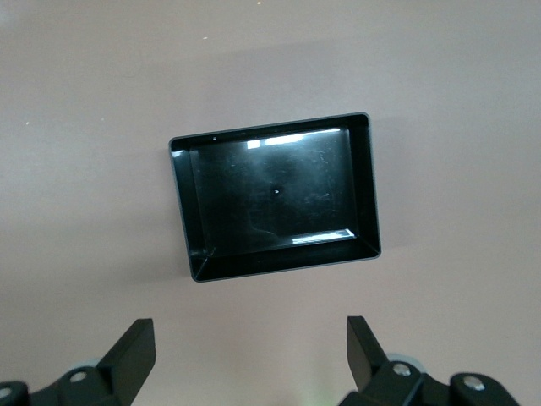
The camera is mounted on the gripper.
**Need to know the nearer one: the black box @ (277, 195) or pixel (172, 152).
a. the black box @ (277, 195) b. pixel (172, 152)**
b

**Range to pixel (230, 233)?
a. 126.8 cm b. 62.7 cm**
b

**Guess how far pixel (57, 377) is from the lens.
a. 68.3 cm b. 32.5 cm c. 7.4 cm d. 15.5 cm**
a

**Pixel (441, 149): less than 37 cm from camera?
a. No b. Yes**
a

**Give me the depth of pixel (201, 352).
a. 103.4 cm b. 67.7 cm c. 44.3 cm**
b

